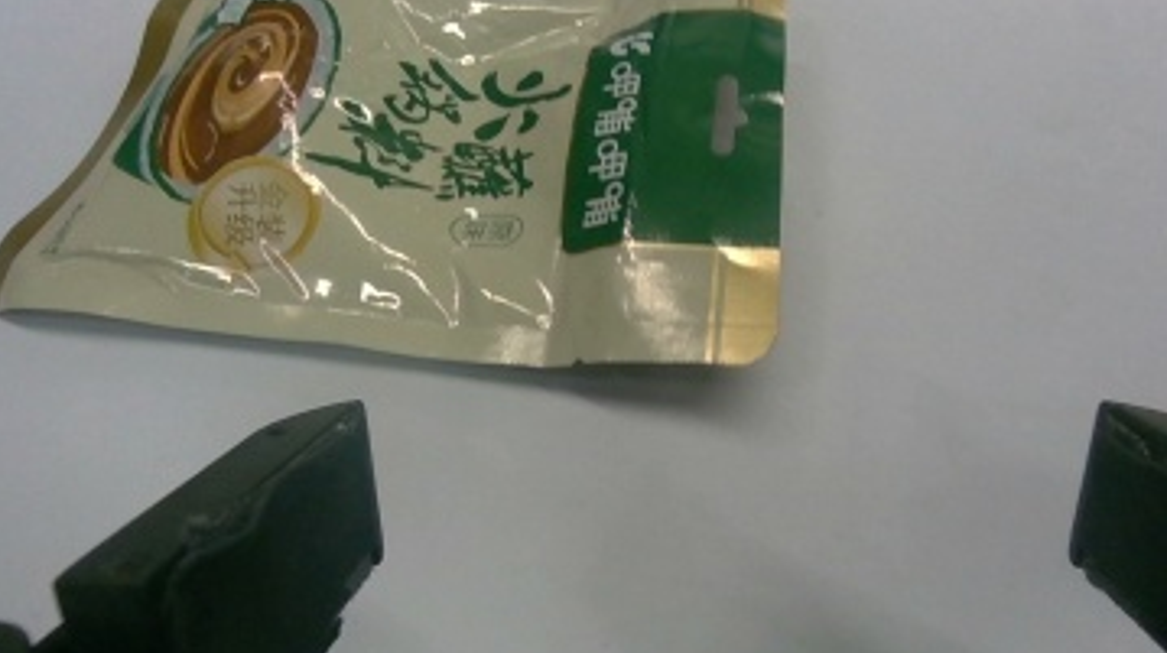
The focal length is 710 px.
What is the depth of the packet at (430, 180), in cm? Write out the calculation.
Actual size ≈ 17.6 cm
Endpoints: (69, 180), (778, 180)
Apparent size = 778 - 69 = 709 px
Depth = focal length × actual size / apparent size = 710 × 17.6 / 709 = 17.6 cm
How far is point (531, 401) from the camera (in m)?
0.160
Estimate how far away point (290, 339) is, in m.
0.161
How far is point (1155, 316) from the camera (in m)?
0.179
